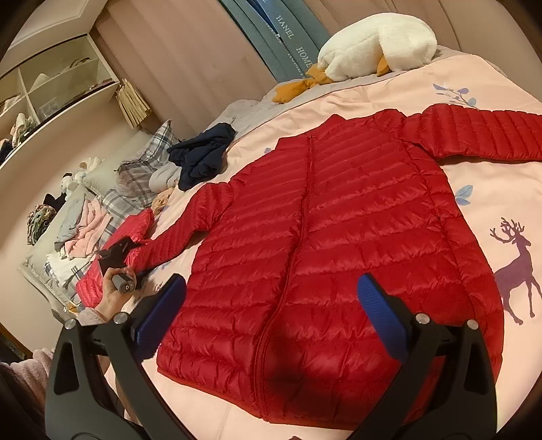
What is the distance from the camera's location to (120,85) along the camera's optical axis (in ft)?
3.741

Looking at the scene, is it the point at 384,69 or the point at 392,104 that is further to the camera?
the point at 384,69

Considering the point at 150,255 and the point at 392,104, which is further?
the point at 150,255

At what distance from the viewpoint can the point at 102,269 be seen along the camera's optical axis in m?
0.356

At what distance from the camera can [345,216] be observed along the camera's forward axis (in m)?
0.237

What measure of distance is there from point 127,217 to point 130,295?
609 mm

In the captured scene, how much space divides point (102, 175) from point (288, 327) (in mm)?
1535

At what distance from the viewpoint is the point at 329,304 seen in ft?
0.531

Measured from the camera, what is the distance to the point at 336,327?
0.142 m

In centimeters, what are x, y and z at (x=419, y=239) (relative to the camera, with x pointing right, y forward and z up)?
(14.1, 16.1, -2.2)

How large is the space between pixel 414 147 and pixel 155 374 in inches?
21.00

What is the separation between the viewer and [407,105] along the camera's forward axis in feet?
1.229

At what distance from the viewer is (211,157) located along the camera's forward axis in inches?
28.37

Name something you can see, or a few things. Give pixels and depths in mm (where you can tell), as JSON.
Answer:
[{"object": "crumpled dark navy garment", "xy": [203, 152], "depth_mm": 737}, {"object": "deer", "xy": [516, 271]}, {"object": "red quilted puffer jacket", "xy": [325, 244], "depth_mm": 223}, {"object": "white cubby shelf", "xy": [58, 85]}]

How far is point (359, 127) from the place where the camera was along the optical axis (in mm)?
372

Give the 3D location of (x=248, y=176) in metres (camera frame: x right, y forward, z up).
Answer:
(-0.056, 0.494, 0.093)

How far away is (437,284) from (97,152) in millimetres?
1924

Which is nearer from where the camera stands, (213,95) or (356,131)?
(356,131)
